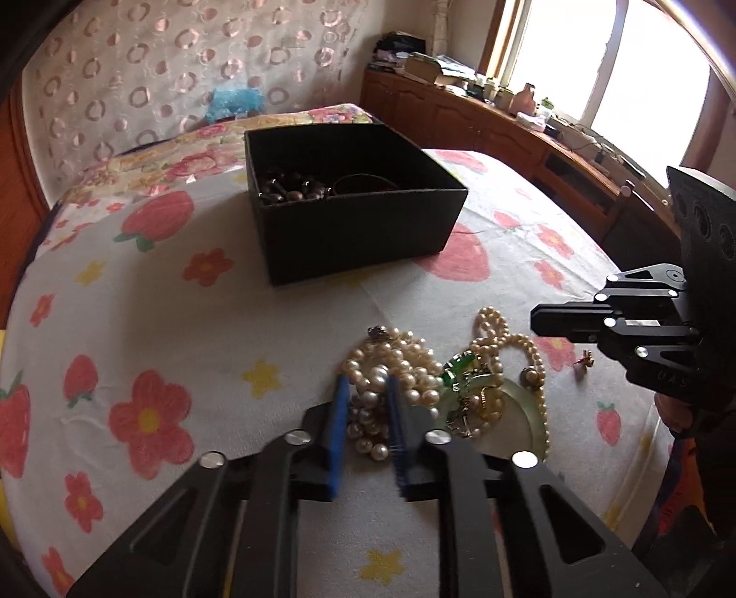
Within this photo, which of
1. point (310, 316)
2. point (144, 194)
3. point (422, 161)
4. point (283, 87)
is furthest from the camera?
point (283, 87)

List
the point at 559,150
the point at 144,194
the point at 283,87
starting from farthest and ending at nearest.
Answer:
1. the point at 283,87
2. the point at 559,150
3. the point at 144,194

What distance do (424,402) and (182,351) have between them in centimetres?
12.7

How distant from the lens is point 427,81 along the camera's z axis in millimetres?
1242

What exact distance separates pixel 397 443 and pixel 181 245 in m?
0.194

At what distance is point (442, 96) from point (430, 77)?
0.548ft

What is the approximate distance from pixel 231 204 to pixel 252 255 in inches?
2.80

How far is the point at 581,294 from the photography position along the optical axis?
0.216 meters

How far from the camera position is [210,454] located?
0.213ft

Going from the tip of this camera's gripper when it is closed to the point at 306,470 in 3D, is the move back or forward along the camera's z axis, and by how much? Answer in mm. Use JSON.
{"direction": "back", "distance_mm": 63}

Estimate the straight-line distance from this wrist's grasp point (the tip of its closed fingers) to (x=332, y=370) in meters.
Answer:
0.020

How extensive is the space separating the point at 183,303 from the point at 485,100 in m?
1.870

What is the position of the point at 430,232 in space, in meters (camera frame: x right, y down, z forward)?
(0.042, -0.053, 0.179)

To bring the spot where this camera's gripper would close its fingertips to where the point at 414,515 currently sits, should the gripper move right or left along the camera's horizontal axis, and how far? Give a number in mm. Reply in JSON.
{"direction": "right", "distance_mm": 21}

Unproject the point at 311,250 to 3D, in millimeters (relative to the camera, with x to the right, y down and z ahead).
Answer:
(-31, -34, 149)

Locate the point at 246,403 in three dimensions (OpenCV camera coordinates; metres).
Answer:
(-0.057, 0.043, 0.120)

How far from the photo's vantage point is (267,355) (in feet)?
0.448

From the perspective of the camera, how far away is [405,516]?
101mm

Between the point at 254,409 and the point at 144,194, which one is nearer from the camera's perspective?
the point at 254,409

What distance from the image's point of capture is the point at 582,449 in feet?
0.416

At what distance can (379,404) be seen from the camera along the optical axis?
119 mm

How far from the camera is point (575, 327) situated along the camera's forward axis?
0.128m

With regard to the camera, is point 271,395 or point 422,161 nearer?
point 271,395

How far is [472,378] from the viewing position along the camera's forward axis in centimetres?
13.5

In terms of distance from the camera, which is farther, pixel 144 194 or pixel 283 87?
pixel 283 87

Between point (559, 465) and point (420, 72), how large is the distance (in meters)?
1.932

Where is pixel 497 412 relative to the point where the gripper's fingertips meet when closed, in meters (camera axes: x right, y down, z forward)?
(0.069, 0.018, 0.002)
